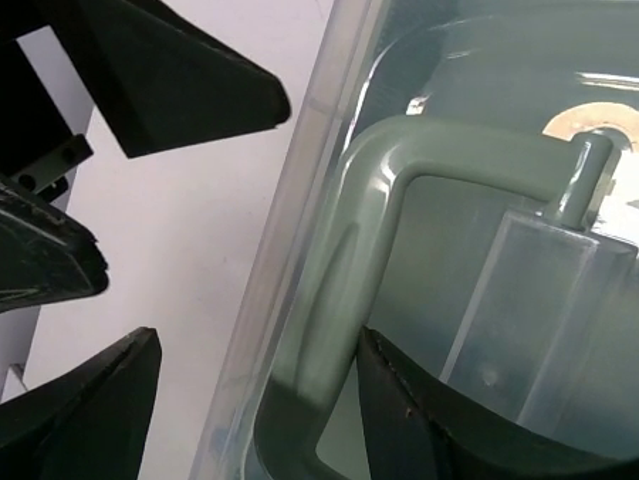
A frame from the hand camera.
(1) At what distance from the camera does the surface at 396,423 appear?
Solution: About 0.101 m.
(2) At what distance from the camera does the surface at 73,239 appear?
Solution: About 0.103 m.
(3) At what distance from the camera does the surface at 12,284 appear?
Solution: About 0.115 m.
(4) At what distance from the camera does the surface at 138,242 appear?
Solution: About 0.615 m.
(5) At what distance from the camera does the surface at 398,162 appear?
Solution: About 0.157 m.
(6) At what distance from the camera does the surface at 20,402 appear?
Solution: About 0.088 m.
